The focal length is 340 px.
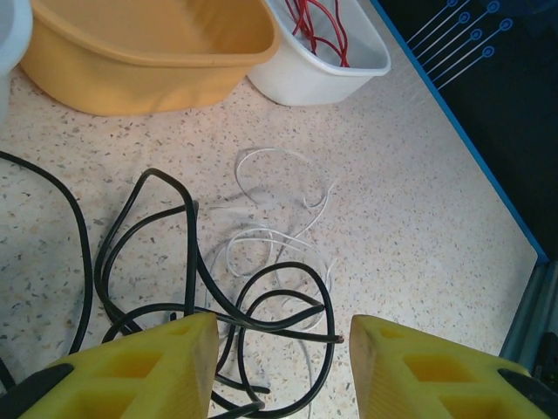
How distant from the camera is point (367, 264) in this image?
0.287m

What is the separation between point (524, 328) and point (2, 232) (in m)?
0.506

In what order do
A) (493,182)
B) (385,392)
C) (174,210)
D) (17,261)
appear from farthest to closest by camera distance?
(493,182), (174,210), (17,261), (385,392)

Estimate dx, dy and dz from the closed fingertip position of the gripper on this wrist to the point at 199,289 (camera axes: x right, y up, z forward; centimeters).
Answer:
(-4.7, -1.2, 10.1)

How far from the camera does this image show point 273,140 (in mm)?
288

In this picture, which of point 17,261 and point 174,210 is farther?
point 174,210

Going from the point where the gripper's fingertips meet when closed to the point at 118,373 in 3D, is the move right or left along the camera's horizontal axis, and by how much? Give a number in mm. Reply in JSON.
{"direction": "left", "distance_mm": 34}

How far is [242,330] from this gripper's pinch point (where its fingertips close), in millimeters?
109

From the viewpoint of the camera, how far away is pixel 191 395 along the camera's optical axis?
0.229 ft

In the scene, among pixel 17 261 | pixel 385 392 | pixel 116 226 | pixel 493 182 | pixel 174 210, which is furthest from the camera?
pixel 493 182

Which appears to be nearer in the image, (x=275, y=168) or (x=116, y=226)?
(x=116, y=226)

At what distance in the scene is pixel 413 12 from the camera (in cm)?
62.9

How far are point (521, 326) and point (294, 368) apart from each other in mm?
346

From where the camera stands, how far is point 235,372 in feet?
0.606

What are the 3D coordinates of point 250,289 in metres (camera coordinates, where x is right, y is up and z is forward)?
(-0.018, -0.050, 0.213)

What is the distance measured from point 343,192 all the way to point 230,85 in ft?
0.460

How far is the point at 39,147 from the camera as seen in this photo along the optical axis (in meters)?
0.177

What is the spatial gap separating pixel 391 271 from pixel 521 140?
0.441 meters

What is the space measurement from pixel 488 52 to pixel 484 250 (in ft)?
1.174

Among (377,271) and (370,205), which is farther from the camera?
(370,205)

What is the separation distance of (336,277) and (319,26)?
297mm

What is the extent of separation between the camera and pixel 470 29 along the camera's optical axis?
1.888 ft

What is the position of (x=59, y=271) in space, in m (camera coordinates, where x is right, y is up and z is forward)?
(-0.103, -0.030, 0.158)

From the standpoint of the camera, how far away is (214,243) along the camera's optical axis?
213mm

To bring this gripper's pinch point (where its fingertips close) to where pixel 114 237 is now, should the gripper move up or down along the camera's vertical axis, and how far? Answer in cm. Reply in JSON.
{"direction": "up", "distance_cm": 1.9}

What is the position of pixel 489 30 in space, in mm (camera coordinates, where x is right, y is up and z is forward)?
(350, 296, 558)

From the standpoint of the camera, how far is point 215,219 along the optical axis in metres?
0.221
